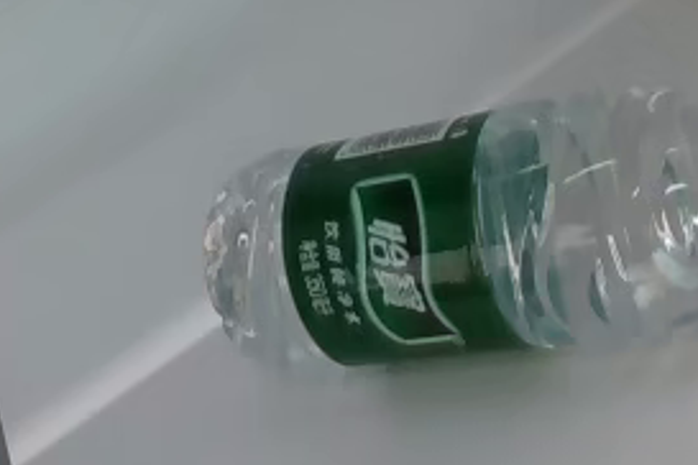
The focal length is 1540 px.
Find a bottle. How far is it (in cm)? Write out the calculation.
Location: (589, 223)
Edge pixels: (570, 101), (586, 348)
Size in the image = √((586 − 570)² + (348 − 101)²) = 248 px
Physical size ≈ 6.0 cm
Depth = focal length × physical size ÷ size in the image = 1540 × 6.0 ÷ 248 = 37.3 cm
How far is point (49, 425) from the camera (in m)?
0.475
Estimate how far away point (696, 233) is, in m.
0.355
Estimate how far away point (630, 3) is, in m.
0.505
